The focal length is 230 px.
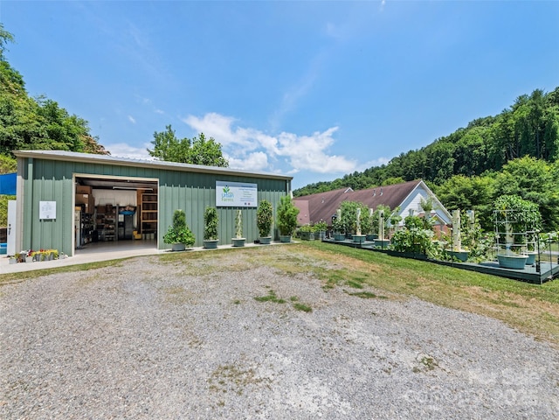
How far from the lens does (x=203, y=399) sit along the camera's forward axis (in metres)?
1.84

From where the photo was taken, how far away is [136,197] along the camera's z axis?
13.8 m

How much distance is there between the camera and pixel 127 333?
282 centimetres

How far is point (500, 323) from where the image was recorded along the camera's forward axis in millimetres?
3396

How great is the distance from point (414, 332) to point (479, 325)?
3.56 feet

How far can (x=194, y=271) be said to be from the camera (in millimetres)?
5852

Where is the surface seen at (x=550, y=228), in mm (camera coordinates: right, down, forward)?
(17428, 1207, 14922)

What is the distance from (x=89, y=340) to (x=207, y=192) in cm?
806

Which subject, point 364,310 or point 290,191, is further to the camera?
point 290,191

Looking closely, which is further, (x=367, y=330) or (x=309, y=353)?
(x=367, y=330)

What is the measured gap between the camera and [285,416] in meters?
1.70

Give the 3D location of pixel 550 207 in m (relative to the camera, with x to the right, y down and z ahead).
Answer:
(17.55, -0.14, 15.02)

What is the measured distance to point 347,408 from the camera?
70.4 inches

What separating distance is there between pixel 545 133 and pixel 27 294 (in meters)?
48.4

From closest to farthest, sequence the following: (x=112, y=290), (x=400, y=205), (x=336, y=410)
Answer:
(x=336, y=410)
(x=112, y=290)
(x=400, y=205)

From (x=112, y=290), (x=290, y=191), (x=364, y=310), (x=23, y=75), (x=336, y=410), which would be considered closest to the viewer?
(x=336, y=410)

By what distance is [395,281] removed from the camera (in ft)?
17.9

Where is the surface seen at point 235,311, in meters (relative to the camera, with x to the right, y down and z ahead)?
(-0.67, 1.54, 3.54)

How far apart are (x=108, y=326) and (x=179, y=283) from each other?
75.5 inches

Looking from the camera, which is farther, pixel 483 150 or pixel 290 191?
pixel 483 150

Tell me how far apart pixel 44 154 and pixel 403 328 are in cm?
1079

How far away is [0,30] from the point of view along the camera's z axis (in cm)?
1798

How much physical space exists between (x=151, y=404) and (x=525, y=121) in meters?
49.4
